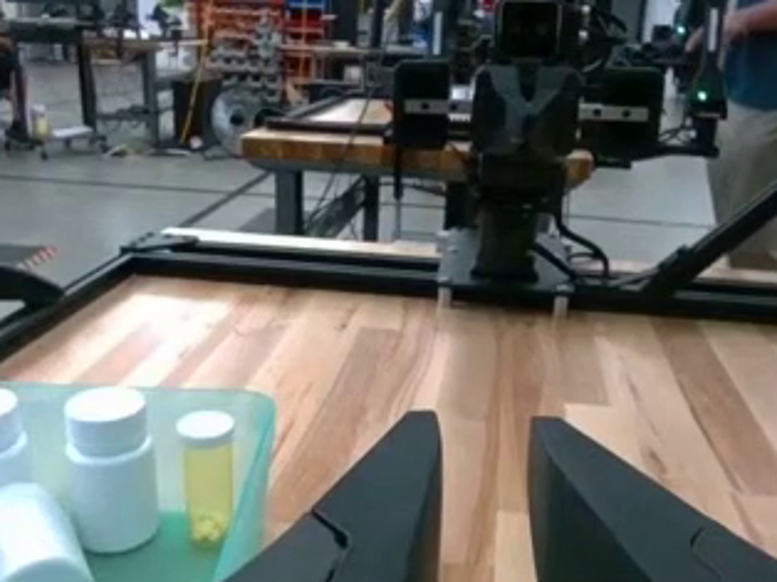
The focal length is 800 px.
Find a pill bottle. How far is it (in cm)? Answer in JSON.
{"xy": [206, 427], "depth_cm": 37.9}
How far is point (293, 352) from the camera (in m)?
0.632
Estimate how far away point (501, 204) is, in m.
0.745
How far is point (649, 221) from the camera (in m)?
3.748
